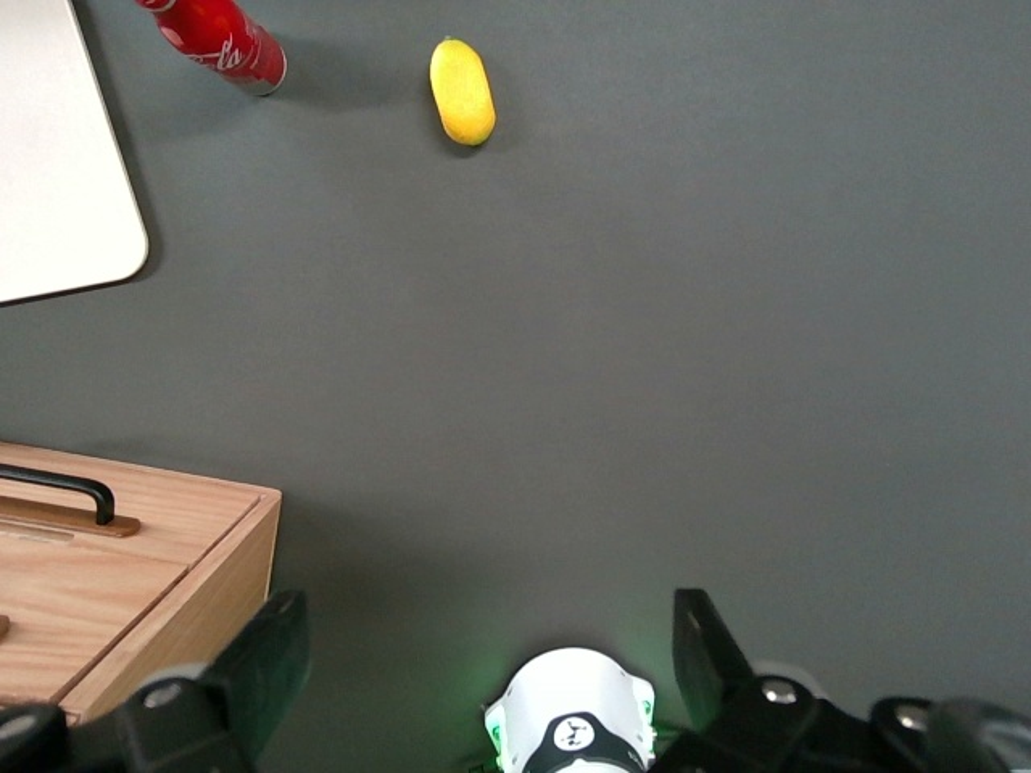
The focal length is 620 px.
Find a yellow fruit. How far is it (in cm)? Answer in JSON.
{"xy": [463, 90], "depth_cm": 50.4}
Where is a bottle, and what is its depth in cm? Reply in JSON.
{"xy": [218, 36], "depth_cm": 43.1}
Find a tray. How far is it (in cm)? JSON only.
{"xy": [57, 179], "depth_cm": 53.8}
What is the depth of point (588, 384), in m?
0.603
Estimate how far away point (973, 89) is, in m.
0.572
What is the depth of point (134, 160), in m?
0.539
